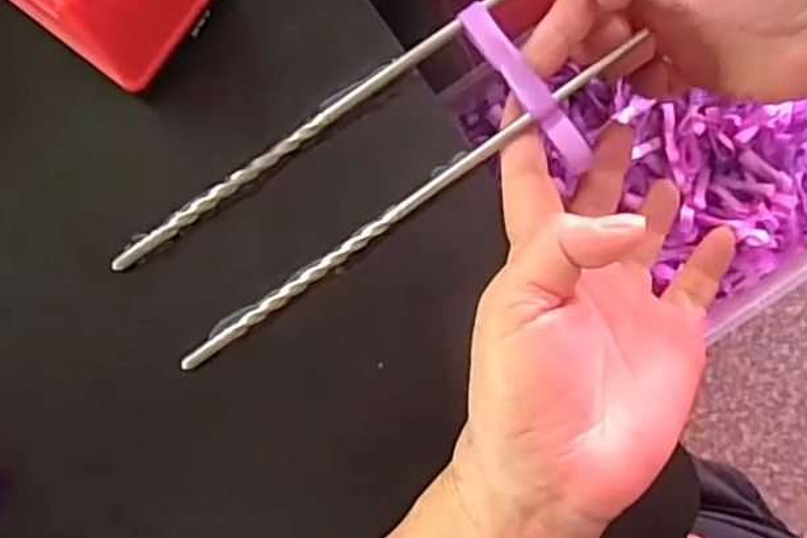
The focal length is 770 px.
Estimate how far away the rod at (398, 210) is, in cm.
30.5
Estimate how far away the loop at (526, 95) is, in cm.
30.1
